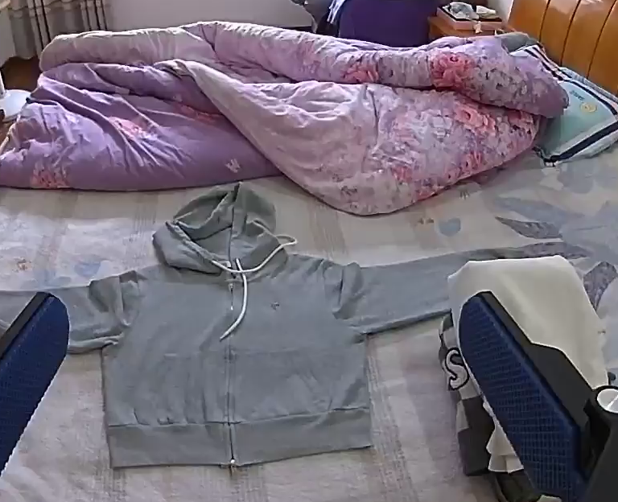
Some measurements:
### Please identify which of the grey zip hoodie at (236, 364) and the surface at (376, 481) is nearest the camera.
The surface at (376, 481), it seems.

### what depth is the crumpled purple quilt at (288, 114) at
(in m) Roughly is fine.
The crumpled purple quilt at (288, 114) sits about 1.20 m away.

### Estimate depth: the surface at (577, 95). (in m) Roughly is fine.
Its depth is about 1.40 m.

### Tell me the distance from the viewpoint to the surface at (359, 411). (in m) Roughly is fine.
Its depth is about 0.79 m.

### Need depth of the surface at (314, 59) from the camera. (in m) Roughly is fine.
1.44 m, roughly.

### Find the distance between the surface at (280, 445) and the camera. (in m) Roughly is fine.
It's roughly 0.74 m from the lens.

